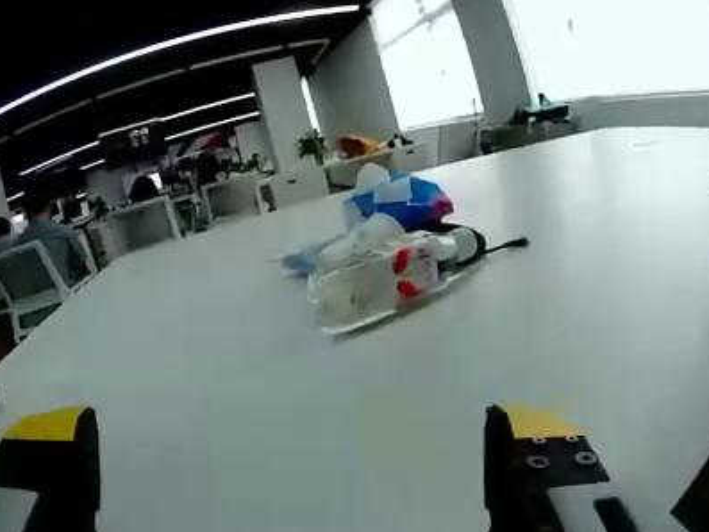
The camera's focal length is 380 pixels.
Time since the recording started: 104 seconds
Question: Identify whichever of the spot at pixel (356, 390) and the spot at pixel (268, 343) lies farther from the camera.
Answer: The spot at pixel (268, 343).

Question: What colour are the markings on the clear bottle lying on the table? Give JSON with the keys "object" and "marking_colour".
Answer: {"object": "clear bottle", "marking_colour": "red"}

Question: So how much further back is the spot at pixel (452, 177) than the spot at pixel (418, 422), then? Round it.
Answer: 81 cm.

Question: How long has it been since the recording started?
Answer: It has been 104 seconds since the recording started.

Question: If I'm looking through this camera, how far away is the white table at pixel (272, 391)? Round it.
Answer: 26 cm.

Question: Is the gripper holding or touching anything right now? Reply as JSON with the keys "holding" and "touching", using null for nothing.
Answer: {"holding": null, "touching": null}

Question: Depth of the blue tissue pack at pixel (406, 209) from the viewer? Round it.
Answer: 50 cm.

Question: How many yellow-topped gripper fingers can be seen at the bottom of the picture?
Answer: There are two yellow-topped gripper fingers.

